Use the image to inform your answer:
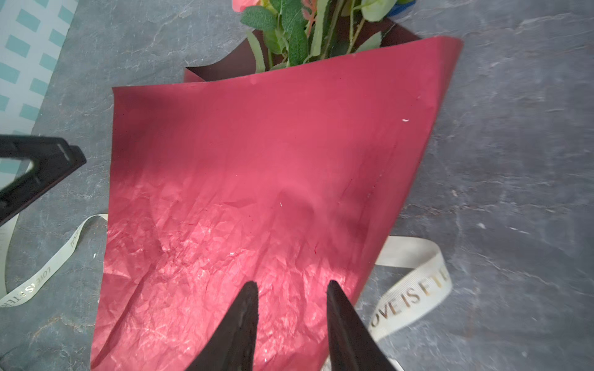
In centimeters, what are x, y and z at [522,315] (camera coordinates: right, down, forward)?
(17.1, 9.6, 15.5)

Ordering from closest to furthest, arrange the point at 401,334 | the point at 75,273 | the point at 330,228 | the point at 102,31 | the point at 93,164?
the point at 330,228 → the point at 401,334 → the point at 75,273 → the point at 93,164 → the point at 102,31

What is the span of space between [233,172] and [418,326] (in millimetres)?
195

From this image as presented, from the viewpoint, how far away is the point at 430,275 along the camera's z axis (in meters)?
0.152

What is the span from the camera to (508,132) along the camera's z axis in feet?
0.580

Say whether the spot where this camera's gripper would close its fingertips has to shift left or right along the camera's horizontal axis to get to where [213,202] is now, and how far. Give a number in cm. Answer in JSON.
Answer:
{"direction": "left", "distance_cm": 6.6}

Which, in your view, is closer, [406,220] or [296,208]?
[296,208]

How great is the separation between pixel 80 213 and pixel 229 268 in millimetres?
333

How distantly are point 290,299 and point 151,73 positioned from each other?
0.384 metres

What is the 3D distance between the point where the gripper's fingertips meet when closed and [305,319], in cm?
7.5

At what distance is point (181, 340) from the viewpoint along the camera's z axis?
166mm

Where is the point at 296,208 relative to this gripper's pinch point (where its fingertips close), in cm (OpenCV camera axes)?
(0.5, -2.8, 6.4)

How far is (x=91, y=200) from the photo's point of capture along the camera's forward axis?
1.085 ft

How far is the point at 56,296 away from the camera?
1.034 feet

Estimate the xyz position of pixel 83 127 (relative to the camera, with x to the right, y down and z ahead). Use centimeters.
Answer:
(-37.8, -8.4, 37.6)

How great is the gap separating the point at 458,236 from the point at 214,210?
8.11 inches

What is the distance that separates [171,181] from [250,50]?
196 millimetres

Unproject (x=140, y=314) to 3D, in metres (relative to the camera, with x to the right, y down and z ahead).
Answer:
(-0.122, 0.104, 0.169)

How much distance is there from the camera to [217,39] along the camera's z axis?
1.009 feet

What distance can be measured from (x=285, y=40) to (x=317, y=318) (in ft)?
0.809

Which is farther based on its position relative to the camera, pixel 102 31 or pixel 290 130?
pixel 102 31

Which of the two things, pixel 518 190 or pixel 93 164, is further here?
pixel 93 164

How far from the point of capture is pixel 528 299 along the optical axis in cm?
15.5

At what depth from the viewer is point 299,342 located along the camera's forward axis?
0.497 feet

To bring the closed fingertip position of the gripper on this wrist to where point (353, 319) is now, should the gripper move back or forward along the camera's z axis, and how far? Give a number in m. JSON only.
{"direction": "back", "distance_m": 0.025}

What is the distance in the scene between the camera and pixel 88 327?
0.285m

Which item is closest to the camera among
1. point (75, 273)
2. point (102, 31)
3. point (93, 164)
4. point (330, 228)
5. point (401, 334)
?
point (330, 228)
